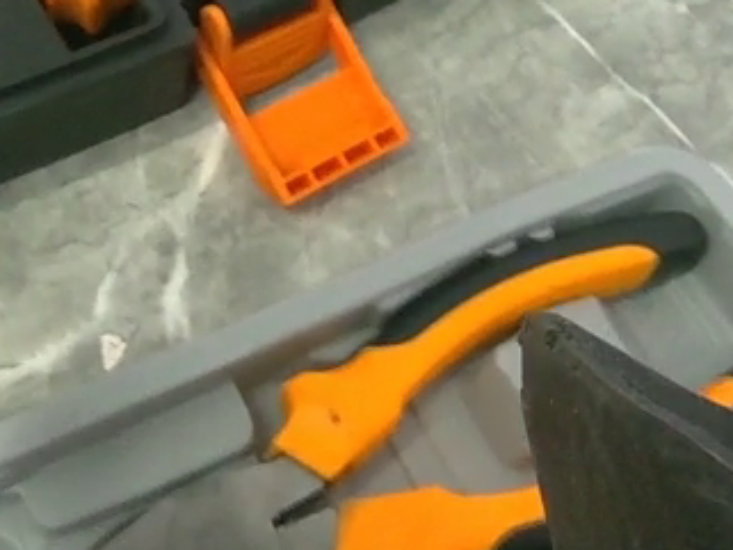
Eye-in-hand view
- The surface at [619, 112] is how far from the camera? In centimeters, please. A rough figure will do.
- 26 cm
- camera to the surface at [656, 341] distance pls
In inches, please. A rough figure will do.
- 9 in
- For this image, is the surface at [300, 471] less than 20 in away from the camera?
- yes
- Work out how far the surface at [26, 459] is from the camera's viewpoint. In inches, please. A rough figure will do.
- 7 in
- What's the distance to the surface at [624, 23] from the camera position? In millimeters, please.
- 278 mm
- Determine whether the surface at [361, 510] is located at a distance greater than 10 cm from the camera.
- yes
